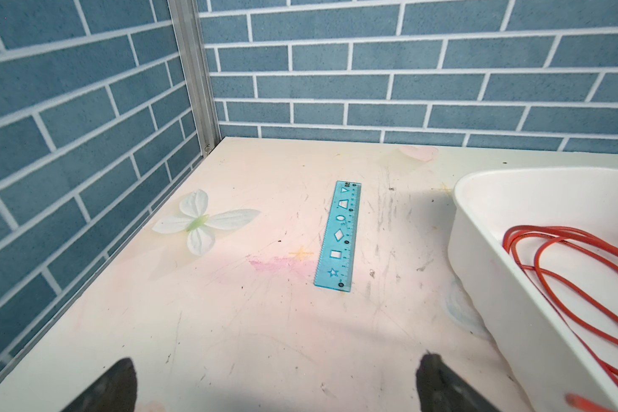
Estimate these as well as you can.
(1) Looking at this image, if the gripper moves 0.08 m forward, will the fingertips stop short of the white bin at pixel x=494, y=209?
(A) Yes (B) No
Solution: A
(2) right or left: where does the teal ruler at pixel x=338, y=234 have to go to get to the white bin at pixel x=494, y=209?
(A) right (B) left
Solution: A
